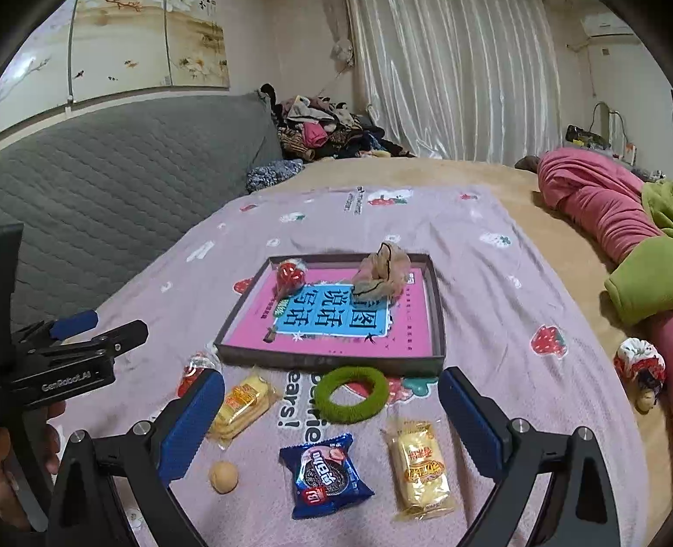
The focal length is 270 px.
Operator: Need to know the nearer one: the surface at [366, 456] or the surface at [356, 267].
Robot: the surface at [366, 456]
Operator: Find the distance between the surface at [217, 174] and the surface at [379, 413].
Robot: 116.5 centimetres
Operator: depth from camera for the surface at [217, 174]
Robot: 106.3 centimetres
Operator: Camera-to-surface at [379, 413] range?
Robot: 25.0 centimetres
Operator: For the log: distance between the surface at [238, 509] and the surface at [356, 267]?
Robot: 42.2 centimetres
